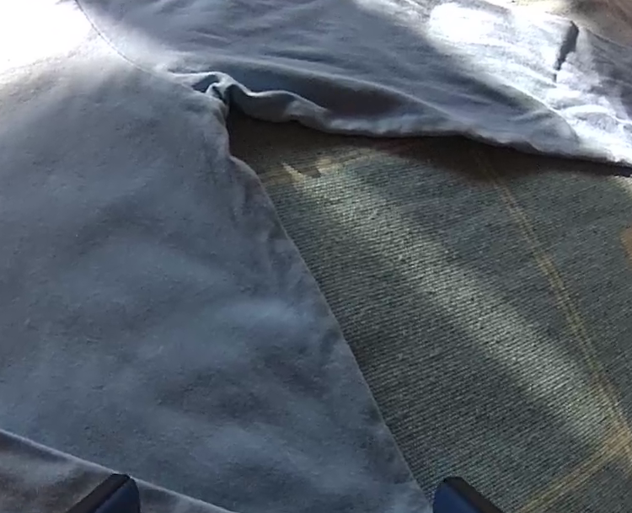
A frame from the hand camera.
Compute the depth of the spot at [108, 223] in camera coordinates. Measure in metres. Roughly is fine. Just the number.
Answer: 0.20
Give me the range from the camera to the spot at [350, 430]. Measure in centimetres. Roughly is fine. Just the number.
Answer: 19
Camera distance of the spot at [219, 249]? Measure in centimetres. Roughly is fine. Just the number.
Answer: 21
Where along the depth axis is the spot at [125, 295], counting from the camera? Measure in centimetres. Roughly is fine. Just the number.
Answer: 19
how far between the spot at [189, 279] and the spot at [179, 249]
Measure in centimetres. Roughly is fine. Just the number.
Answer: 1
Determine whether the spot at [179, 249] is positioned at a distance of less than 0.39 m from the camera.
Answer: yes
